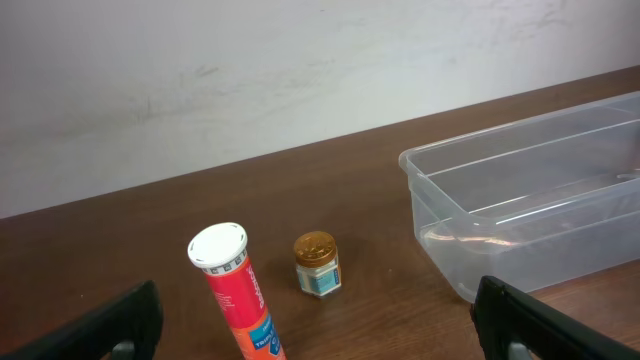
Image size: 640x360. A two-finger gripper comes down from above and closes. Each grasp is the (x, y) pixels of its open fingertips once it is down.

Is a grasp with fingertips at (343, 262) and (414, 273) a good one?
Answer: No

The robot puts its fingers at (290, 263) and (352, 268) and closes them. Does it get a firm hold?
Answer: Yes

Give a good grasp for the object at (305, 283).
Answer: [[286, 276], [349, 260]]

